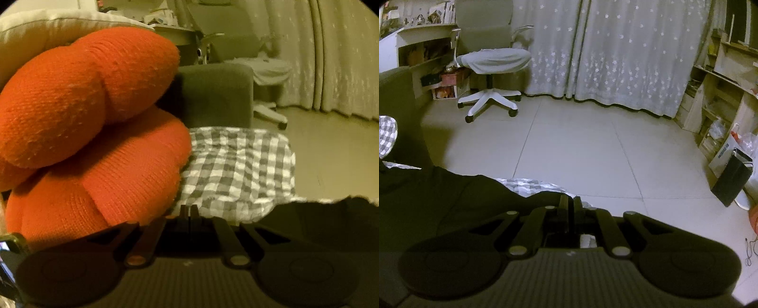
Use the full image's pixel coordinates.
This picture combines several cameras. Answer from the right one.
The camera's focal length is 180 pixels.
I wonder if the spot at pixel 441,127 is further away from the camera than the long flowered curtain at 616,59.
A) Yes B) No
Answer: B)
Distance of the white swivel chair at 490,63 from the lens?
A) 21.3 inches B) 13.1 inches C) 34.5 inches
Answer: C)
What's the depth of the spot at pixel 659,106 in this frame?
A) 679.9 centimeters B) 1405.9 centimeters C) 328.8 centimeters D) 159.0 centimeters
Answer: D)
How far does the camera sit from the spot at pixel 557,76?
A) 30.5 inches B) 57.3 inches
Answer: B)
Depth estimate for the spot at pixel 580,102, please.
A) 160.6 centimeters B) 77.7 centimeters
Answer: A)
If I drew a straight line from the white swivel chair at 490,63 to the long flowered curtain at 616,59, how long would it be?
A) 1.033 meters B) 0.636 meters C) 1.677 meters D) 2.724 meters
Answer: A)
